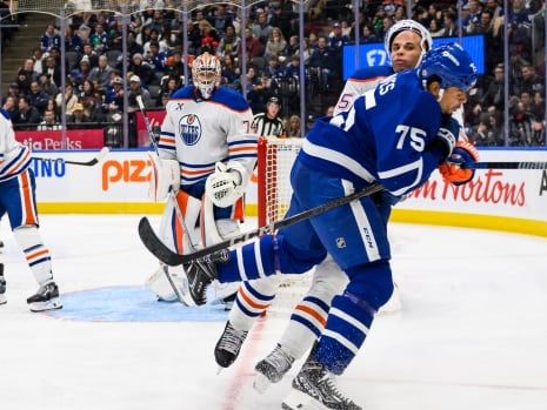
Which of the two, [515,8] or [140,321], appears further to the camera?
[515,8]

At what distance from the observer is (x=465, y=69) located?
5.49 m

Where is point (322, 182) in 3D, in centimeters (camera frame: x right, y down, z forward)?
(15, -7, 589)

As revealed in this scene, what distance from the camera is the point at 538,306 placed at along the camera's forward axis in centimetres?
986

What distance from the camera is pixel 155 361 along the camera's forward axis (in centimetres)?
736

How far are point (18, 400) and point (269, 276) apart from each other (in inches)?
35.0

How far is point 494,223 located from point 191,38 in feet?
19.2

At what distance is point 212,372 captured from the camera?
696 centimetres

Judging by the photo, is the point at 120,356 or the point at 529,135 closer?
the point at 120,356

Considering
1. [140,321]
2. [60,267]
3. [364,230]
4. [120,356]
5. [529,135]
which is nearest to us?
[364,230]

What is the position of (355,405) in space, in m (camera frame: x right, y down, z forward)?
(0.24, 0.59, 5.87)

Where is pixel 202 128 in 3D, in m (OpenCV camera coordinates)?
(-0.35, -0.38, 9.76)

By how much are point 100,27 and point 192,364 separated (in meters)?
15.9

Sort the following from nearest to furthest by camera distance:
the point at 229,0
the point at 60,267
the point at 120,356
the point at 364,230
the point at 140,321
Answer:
the point at 364,230
the point at 120,356
the point at 140,321
the point at 60,267
the point at 229,0

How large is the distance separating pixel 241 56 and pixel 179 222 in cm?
1152

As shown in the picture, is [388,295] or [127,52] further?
[127,52]

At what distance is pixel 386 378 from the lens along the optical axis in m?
6.82

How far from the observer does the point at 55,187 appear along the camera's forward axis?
2130 cm

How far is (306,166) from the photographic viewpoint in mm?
6008

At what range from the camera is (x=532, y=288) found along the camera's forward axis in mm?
10981

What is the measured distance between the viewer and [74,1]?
22.1 meters

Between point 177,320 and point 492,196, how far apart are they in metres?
8.35

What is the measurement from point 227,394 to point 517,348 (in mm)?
1813
